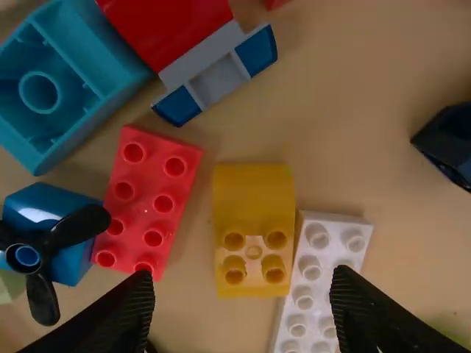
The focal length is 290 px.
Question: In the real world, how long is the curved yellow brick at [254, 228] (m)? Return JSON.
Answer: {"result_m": 0.059}

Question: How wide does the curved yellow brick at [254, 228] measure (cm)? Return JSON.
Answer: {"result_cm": 3.2}

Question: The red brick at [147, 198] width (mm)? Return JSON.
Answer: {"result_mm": 32}

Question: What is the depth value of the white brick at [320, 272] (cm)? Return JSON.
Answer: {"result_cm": 12.9}

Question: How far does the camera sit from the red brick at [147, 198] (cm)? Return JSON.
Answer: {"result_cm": 11.8}

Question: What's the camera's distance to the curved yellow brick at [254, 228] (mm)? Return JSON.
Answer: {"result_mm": 113}

